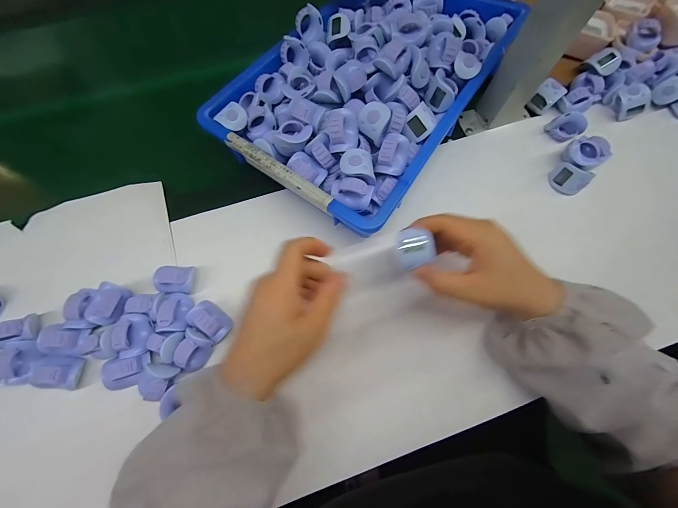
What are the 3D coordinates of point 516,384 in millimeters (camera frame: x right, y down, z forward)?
(169, 124, 284)

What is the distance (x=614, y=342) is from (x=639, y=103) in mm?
362

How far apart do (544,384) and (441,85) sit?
31.1cm

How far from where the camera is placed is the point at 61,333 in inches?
11.14

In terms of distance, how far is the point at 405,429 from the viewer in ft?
1.009

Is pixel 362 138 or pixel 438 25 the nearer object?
pixel 362 138

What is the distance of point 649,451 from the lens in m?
0.240

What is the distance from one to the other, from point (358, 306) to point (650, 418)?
0.848 ft

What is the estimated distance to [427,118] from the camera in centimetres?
32.1

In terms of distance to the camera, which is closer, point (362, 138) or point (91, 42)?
point (362, 138)

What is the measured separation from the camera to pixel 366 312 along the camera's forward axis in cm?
34.6

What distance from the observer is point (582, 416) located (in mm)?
253

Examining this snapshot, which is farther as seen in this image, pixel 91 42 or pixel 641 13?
pixel 91 42

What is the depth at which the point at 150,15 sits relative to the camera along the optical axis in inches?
47.05

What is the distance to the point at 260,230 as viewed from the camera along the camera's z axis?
477mm

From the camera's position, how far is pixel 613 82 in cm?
41.0

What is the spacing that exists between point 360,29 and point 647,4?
42.8 centimetres

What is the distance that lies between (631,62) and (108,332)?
71.2cm

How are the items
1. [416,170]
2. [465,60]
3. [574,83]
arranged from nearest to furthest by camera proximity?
1. [416,170]
2. [465,60]
3. [574,83]

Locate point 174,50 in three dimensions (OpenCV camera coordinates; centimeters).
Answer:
(-72.8, -89.9, 131.0)

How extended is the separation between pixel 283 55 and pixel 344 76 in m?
0.109

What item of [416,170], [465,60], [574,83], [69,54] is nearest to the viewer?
[416,170]

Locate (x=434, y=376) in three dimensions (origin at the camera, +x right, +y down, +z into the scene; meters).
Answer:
(0.101, 0.130, 0.317)
